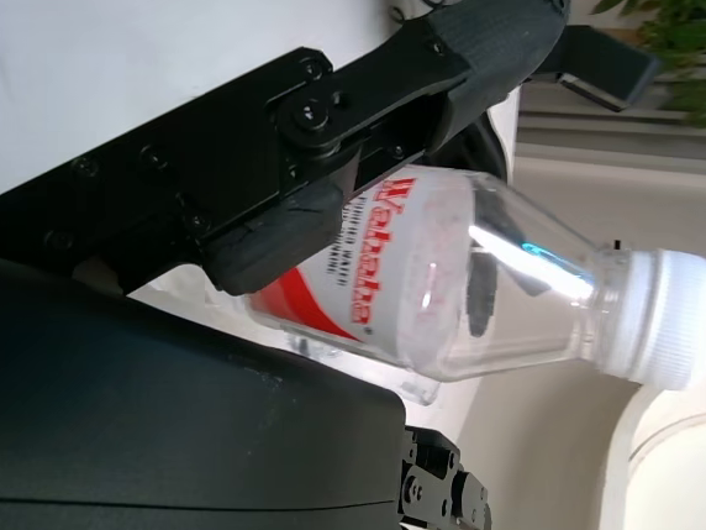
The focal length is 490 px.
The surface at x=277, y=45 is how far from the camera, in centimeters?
Approx. 22.9 cm
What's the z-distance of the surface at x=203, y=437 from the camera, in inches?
Approx. 2.4 in
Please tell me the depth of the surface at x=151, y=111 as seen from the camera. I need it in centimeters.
Approx. 18.0 cm
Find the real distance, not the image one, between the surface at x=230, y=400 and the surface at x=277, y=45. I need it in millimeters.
Approx. 205 mm
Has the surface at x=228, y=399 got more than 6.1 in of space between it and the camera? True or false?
False
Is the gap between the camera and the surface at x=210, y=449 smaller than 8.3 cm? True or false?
True
